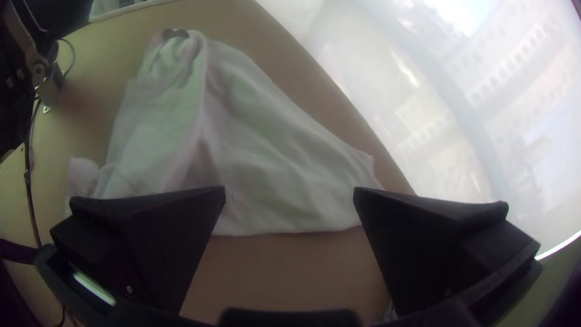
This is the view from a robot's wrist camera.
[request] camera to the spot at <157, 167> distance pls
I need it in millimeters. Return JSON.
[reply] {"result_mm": 222}
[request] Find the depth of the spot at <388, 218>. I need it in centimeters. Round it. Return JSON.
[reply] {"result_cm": 7}
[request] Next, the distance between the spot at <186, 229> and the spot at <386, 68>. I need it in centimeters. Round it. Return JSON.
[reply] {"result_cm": 69}
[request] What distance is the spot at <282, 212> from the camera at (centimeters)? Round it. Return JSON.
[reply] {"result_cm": 31}
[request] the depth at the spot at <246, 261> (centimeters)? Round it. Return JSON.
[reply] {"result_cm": 26}
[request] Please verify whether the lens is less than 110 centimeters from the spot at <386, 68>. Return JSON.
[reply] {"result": true}
